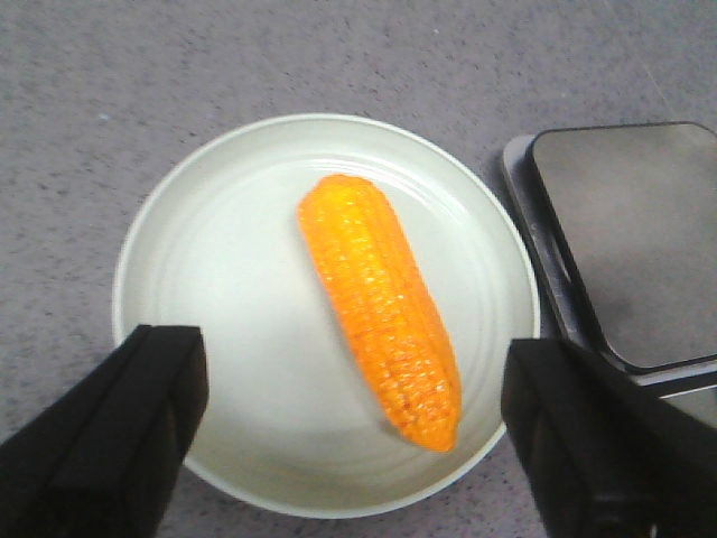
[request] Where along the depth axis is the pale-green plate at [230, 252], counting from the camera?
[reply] ~28.0 centimeters.
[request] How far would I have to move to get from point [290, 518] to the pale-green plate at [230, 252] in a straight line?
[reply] ~12.6 centimeters.
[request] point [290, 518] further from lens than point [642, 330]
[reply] Nope.
